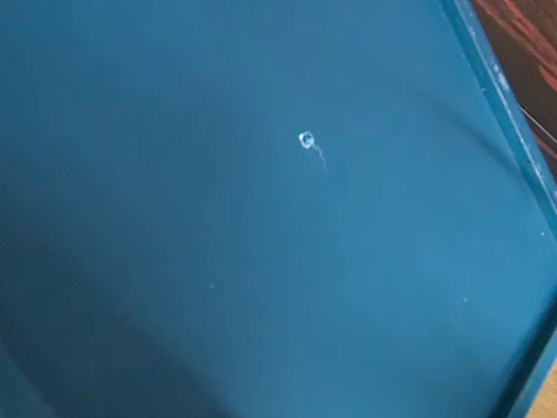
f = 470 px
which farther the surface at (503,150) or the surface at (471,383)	the surface at (503,150)
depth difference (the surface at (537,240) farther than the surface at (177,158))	8 cm
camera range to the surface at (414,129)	15 cm
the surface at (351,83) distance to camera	14 cm
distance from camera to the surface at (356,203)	13 cm
